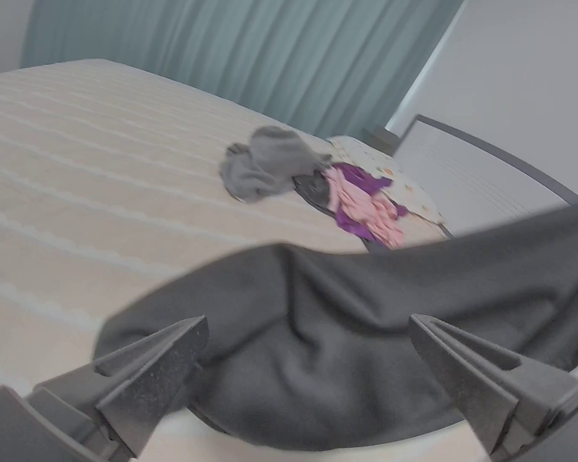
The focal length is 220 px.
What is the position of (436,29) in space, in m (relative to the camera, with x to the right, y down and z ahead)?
(1.063, -1.487, 0.998)

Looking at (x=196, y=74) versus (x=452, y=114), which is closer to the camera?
(x=452, y=114)

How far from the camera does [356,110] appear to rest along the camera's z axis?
1.477 m

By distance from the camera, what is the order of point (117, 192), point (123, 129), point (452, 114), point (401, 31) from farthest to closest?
1. point (401, 31)
2. point (452, 114)
3. point (123, 129)
4. point (117, 192)

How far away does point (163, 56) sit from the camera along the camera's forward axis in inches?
44.02

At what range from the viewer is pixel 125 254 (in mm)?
221

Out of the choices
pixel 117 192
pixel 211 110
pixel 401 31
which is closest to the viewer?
pixel 117 192

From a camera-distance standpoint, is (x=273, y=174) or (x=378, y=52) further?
(x=378, y=52)

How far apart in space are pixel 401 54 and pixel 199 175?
5.596ft

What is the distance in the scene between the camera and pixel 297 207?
474 mm

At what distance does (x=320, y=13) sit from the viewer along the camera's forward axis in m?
1.005

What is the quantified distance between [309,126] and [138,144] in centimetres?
135.3

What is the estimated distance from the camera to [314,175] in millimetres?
544

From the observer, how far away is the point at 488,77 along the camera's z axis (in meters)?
0.700

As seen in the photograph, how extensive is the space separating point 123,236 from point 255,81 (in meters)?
1.466

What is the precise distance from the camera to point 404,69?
1.243 meters

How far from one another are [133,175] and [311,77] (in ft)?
4.658

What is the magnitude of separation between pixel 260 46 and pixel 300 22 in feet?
1.010

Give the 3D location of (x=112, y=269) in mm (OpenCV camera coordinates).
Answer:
(-189, 44, 200)

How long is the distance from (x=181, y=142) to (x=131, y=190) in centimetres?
23.3

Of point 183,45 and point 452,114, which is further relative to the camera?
point 183,45

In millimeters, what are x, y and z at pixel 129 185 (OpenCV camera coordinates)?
(-249, -66, 297)

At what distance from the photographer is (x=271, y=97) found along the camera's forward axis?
1364 millimetres
